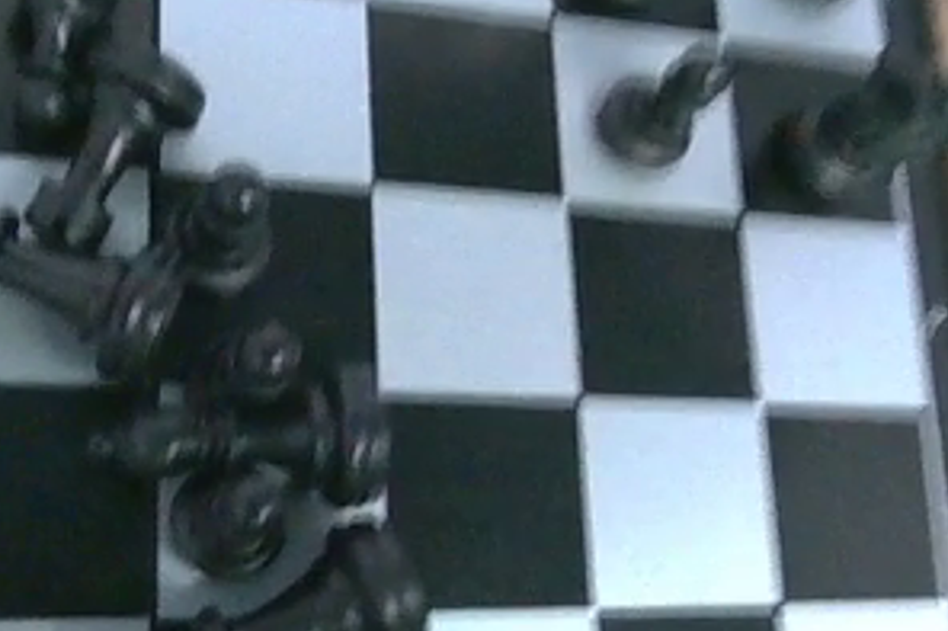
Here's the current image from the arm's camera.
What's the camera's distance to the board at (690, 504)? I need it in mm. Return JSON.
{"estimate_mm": 193}
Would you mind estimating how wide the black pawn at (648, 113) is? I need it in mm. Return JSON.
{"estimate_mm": 13}
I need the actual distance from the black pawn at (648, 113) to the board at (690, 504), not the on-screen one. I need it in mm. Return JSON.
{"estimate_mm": 61}
